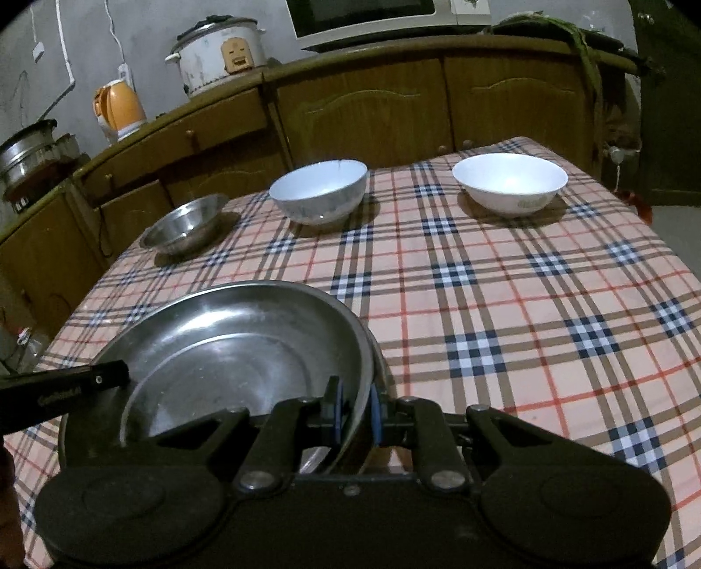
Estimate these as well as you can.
How far is pixel column 534, row 420 from where the picture was taken? Tell me briefly. Answer: About 17.0 cm.
How far is the large shallow steel plate near column 228, row 340 from where the picture was taken? Tell me briefly. Answer: About 22.9 cm.
How far is the white bowl near column 511, row 184 from where the picture was taken? Tell me briefly. Answer: About 38.1 cm.
How far is pixel column 167, row 362 from where the picture was taken? Tell me briefly. Answer: About 21.6 cm.
How far is the checked tablecloth near column 526, row 306 from where the picture was taken? Tell me briefly. Answer: About 24.1 cm.
How far is the rice cooker near column 219, row 53 from where the picture was taken? Tell me briefly. Answer: About 62.5 cm.
